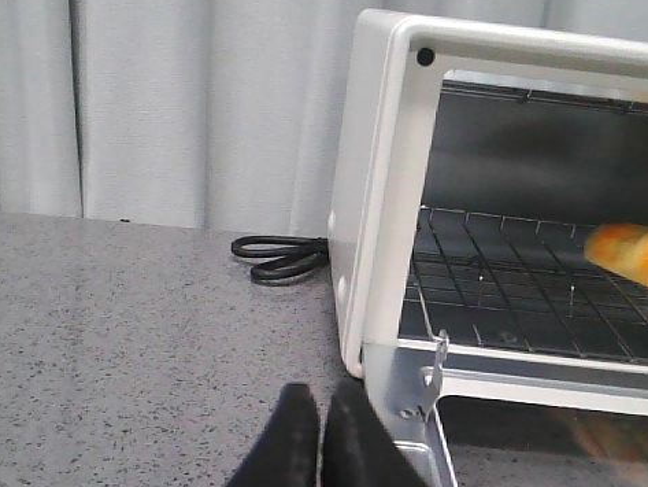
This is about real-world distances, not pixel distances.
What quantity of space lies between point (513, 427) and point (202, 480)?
170 mm

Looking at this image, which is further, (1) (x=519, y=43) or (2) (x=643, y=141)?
(2) (x=643, y=141)

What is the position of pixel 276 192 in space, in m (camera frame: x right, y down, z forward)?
(-0.044, -0.047, 0.620)

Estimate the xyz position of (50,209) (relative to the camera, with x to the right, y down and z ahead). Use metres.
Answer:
(-0.247, -0.031, 0.610)

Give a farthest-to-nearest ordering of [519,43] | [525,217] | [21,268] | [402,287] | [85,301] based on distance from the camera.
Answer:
[525,217]
[21,268]
[85,301]
[402,287]
[519,43]

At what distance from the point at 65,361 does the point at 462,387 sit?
22.3cm

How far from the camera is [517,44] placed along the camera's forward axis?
0.289 m

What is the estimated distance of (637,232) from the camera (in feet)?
1.227

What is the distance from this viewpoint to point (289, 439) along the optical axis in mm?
89

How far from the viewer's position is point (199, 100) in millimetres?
582

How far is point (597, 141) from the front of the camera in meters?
0.533

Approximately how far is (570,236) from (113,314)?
1.210 ft

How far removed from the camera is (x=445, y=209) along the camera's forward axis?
1.801ft

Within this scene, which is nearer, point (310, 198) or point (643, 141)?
point (643, 141)

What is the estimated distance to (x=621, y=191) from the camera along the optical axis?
549 mm

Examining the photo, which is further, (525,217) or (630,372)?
(525,217)

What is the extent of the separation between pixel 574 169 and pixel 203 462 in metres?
0.379

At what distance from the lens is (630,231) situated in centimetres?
37.8

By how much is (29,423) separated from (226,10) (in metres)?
0.370

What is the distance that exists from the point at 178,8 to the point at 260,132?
12.2 centimetres

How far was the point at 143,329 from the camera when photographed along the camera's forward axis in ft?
1.415

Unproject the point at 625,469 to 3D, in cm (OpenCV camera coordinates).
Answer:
(15.3, 11.4, 34.4)

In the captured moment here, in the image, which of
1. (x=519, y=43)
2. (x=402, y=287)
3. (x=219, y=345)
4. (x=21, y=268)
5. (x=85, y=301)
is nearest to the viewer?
(x=519, y=43)
